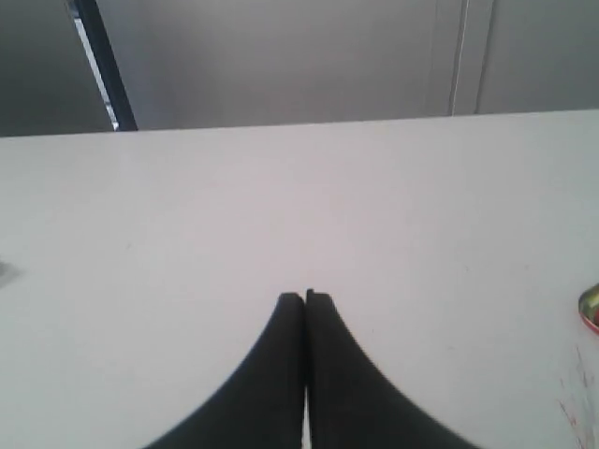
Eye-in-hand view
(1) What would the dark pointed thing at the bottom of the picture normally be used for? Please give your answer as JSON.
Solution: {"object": "gripper", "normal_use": "grasping and picking up objects"}
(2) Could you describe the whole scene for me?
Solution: A dark two-fingered gripper points out over a pale, mostly bare tabletop with a plain grey background behind it. A small reddish and gold-green object is partly visible at the right edge, and a greyish object or shadow just shows at the left edge. There are also some thin reddish marks on the surface at the lower right.
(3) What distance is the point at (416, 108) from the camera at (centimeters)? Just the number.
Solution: 100.4
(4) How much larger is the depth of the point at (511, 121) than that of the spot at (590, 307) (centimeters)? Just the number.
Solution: 33.0
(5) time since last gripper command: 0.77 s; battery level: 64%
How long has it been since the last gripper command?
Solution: It has been 0.77 s since the last gripper command.
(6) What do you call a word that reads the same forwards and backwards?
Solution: A palindrome
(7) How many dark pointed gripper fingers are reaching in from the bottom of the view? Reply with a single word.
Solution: Two
